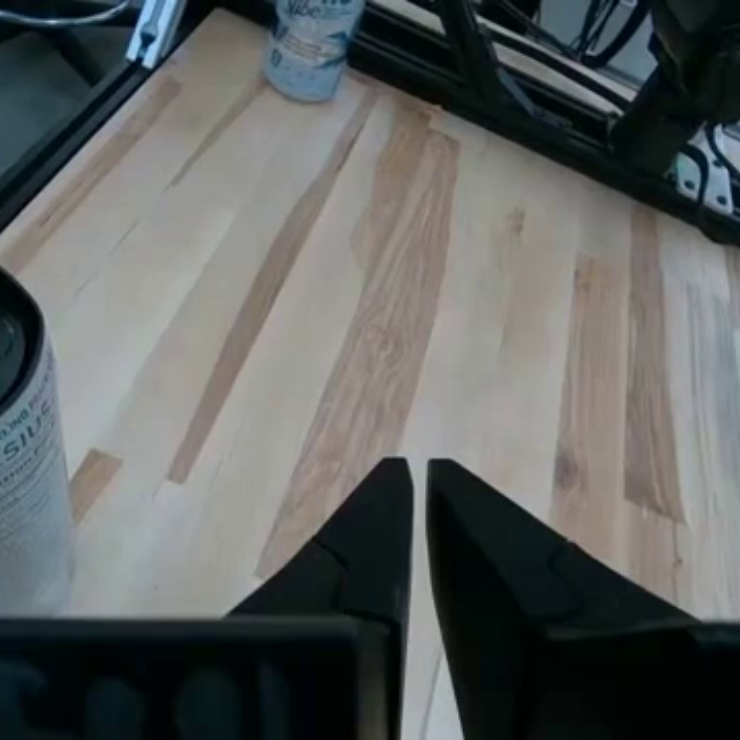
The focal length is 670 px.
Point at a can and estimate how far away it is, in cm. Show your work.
Location: (307, 42)
Opposite edges: (272, 39), (347, 54)
Size in pixels = √((347 − 272)² + (54 − 39)²) = 76 px
Physical size ≈ 5.1 cm
Depth = focal length × physical size ÷ size in pixels = 670 × 5.1 ÷ 76 = 45.0 cm
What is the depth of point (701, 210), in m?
0.534
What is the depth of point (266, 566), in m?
0.289
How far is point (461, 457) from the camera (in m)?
0.352
